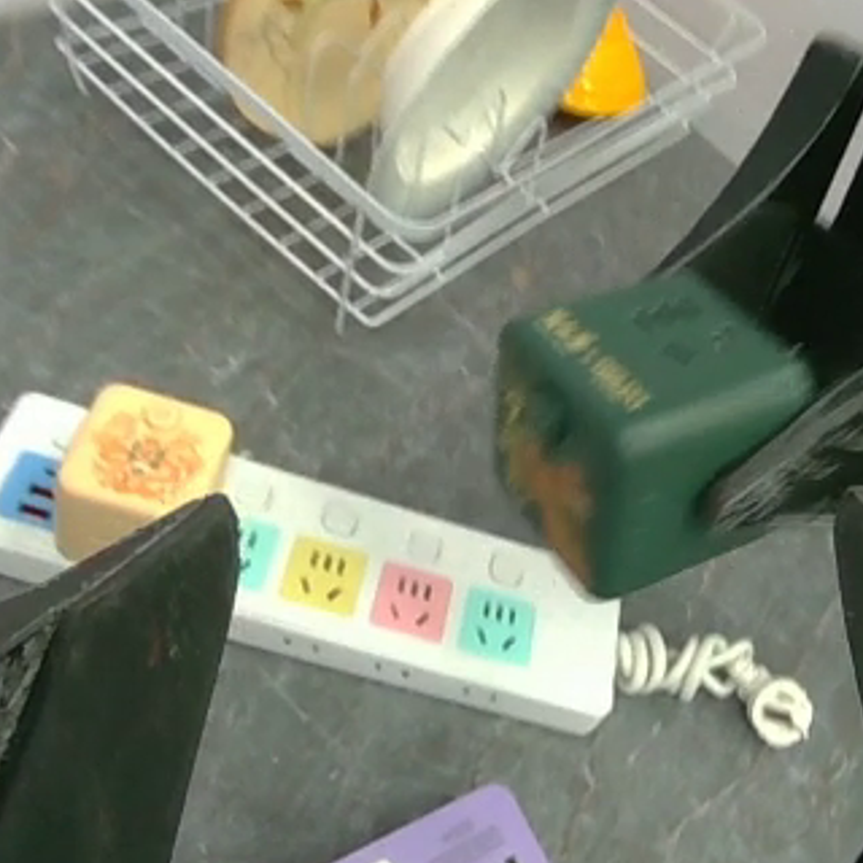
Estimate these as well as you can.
- If a finger tracing straight across the picture must touch the beige cube plug at (149,454) before the white power strip at (365,589), does it start from the left or right?
- Left.
- Would pulling the white power strip at (365,589) toward the beige cube plug at (149,454) mean dragging it to the left in the image?
- Yes.
